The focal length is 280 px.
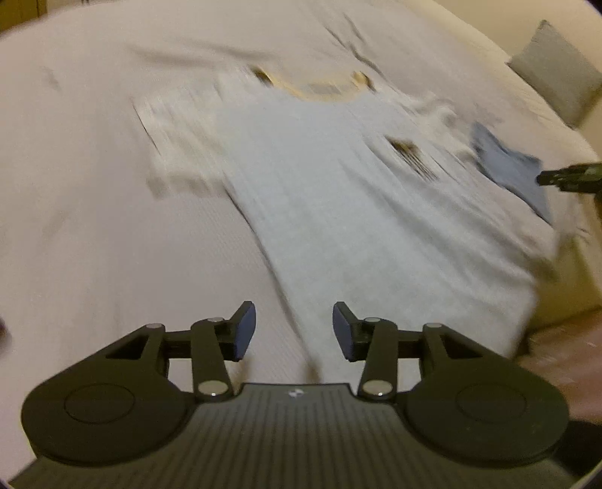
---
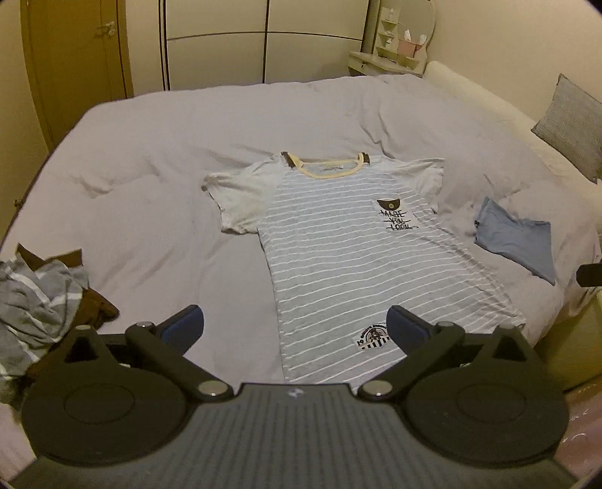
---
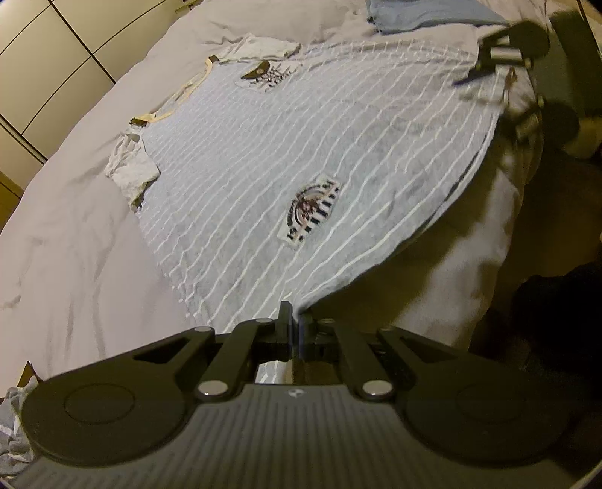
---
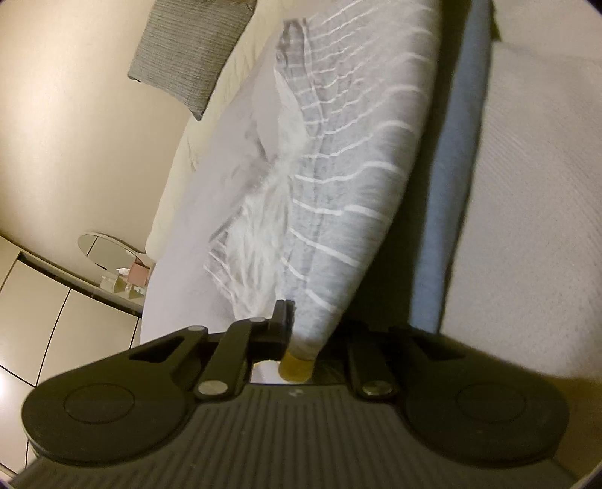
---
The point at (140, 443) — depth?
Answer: 4 cm
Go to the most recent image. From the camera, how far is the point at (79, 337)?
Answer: 129 cm
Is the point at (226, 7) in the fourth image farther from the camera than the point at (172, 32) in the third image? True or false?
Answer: false
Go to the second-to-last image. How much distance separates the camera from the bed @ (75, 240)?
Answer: 39 cm
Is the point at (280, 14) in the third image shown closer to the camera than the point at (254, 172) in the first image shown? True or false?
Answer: false
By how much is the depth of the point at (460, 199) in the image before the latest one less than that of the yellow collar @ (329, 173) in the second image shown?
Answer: 52 cm
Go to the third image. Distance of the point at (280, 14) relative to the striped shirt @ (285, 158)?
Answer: 48 cm
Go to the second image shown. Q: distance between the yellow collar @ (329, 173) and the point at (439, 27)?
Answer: 145 cm
